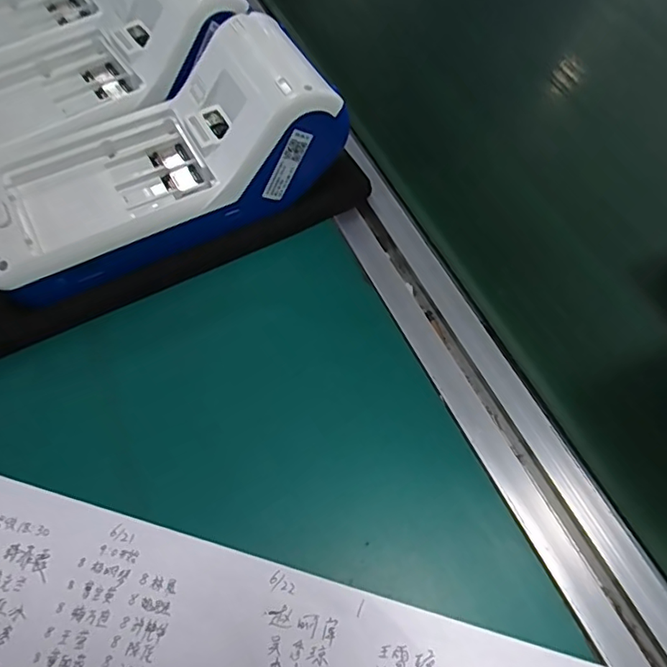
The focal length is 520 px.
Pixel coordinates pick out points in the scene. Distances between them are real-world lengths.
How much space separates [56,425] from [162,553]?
15.8cm

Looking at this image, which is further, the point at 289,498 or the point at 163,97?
the point at 289,498

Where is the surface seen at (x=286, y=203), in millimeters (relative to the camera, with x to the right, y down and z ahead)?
(-26, -71, 298)

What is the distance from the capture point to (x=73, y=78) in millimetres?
341

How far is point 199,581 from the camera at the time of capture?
20.9 cm

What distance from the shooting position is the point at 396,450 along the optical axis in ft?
1.461

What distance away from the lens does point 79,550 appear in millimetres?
216

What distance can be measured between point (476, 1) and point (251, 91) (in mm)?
625

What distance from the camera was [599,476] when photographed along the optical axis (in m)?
0.227

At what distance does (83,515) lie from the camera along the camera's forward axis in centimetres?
22.4

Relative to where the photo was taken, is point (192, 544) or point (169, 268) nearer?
point (192, 544)

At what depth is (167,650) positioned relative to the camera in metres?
0.196

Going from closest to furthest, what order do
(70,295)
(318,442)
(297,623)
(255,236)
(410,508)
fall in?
(297,623), (70,295), (255,236), (318,442), (410,508)

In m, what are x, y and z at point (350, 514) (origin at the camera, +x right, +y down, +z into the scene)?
(0.015, 0.164, 0.454)

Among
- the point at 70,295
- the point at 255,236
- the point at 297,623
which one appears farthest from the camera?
the point at 255,236

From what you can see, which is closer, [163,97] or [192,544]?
[192,544]

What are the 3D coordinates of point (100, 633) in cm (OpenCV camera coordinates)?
(-9.2, 11.9, 19.9)

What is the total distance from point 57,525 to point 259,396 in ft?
0.545

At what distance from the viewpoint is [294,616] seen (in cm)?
20.0

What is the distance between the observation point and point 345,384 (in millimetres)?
395

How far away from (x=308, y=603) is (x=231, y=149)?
0.711 ft

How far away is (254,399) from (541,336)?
196mm

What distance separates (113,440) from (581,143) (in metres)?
1.036
